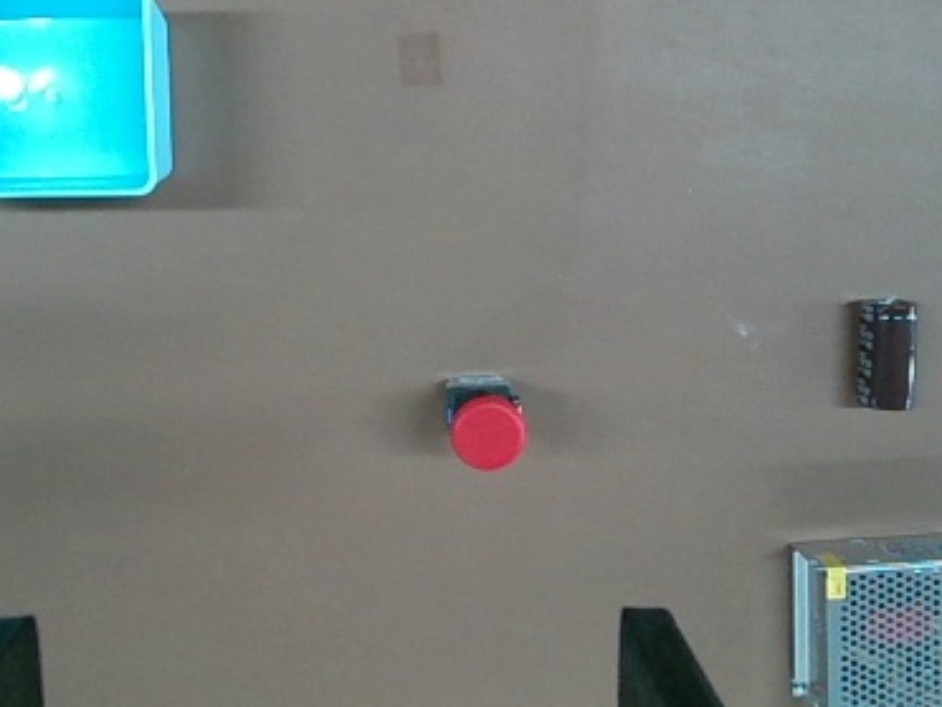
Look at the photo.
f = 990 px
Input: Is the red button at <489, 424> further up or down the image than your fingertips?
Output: Up.
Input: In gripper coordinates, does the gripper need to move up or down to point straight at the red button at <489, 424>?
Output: Down.
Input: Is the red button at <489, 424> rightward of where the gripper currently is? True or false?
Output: True.
